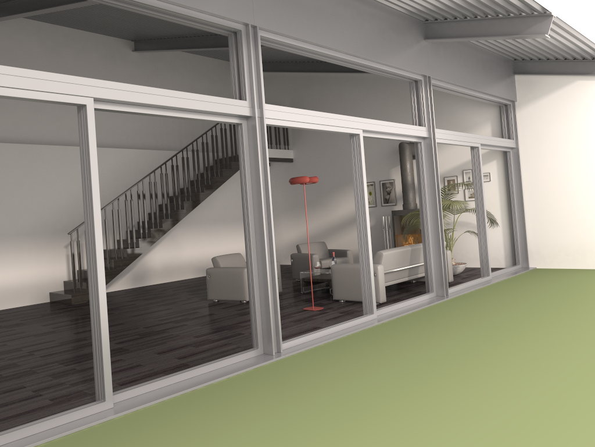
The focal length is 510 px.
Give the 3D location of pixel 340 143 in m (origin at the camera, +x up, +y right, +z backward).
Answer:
(1.44, 1.04, -12.38)

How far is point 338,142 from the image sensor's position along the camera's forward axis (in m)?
12.4

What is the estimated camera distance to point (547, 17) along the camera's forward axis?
240 inches

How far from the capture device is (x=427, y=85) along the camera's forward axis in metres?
7.13

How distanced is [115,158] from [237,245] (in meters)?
3.85

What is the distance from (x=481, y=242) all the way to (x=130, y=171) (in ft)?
24.0

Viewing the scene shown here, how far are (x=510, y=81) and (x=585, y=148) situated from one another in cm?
175

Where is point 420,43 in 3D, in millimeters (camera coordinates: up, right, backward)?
(2179, 1681, -7043)

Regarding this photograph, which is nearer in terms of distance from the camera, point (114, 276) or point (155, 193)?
point (114, 276)

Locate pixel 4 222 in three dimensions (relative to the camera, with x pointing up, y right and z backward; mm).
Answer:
(-345, -5308, -9323)

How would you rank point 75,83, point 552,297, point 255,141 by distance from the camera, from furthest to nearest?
point 552,297
point 255,141
point 75,83

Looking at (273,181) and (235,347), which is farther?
(273,181)

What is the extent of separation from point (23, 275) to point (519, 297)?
27.6 ft

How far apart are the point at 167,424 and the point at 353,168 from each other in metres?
3.63

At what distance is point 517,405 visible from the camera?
125 inches

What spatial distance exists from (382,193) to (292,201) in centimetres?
283

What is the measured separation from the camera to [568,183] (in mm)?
8954

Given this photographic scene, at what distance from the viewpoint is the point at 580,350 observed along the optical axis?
4207 millimetres

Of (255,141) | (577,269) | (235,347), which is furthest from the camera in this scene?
(577,269)

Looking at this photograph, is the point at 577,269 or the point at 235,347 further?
the point at 577,269

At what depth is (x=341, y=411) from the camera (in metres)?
3.30

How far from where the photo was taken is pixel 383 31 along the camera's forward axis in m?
6.40

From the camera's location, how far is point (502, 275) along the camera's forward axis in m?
8.70
